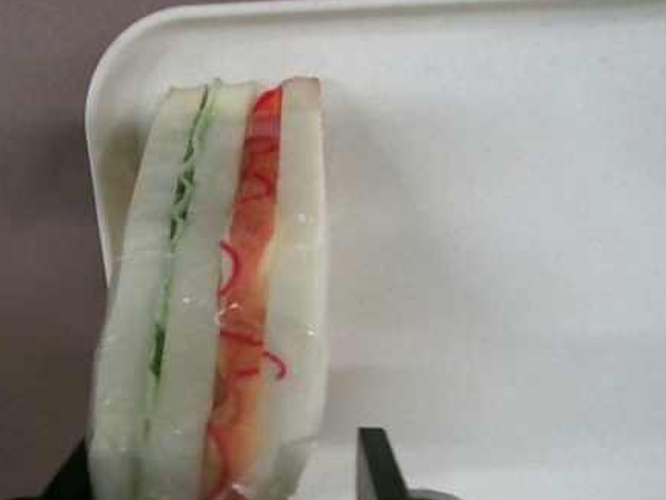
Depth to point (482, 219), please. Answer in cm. 19 centimeters
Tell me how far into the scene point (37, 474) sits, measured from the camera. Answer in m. 0.23 meters
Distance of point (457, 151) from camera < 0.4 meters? yes
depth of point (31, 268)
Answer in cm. 20 centimeters
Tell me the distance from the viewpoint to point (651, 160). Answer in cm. 18 centimeters
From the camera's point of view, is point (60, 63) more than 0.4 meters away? no
